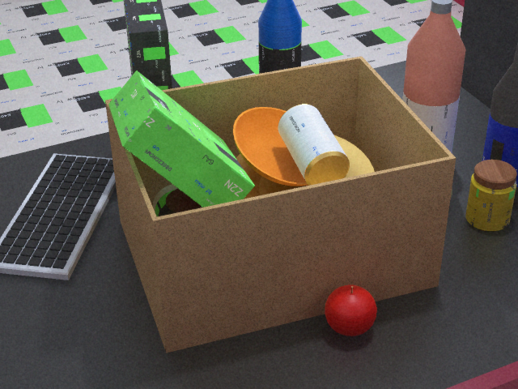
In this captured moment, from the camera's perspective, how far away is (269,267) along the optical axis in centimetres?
117.9

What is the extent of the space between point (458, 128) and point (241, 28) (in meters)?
1.923

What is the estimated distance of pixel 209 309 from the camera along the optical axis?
1186 millimetres

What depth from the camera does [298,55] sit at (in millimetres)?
1607

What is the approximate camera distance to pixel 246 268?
116.7 cm

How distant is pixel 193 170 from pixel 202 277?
0.445 feet

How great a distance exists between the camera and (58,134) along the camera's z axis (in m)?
2.861

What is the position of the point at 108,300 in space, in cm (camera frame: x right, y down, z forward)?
(-21.2, 14.9, 128.9)

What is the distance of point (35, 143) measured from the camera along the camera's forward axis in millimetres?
2817

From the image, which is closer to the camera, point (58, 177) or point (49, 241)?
point (49, 241)

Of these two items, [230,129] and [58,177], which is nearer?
[230,129]

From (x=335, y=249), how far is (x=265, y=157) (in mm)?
201

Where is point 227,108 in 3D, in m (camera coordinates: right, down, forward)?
(-0.047, -0.130, 1.374)

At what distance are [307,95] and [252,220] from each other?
348 mm

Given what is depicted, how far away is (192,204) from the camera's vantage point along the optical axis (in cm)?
134.2

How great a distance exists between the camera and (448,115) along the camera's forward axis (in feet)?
4.680

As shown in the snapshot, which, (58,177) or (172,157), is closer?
(172,157)
